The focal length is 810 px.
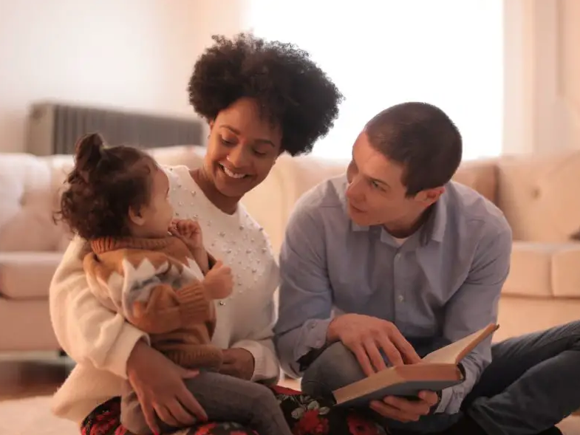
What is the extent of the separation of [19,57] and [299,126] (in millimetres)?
3939

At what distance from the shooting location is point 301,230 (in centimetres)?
153

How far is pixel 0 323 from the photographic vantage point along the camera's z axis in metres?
2.54

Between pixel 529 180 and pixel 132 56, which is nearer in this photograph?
pixel 529 180

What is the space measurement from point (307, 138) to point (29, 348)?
4.92 feet

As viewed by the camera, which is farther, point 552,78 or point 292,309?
point 552,78

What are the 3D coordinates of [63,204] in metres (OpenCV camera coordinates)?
(-0.32, -0.02, 1.16)

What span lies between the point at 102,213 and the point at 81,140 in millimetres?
117

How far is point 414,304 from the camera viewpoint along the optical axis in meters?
1.56

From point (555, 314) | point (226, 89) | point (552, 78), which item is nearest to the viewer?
point (226, 89)

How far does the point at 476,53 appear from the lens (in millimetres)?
4546

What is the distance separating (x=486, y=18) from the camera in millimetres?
4526

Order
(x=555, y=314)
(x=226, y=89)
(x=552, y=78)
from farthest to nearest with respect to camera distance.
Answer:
1. (x=552, y=78)
2. (x=555, y=314)
3. (x=226, y=89)

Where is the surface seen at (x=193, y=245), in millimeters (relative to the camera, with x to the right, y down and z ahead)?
(-145, 42, 1216)

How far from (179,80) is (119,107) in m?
0.64

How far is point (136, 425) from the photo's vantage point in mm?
1150

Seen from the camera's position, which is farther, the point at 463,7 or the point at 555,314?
the point at 463,7

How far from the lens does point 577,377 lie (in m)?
1.64

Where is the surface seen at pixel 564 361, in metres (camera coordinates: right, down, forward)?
(0.56, 0.29, 1.65)

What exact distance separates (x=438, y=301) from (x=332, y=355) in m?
0.28

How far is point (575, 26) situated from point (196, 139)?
8.67 ft

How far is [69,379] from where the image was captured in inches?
50.7

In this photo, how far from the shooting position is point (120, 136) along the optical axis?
5.28 metres
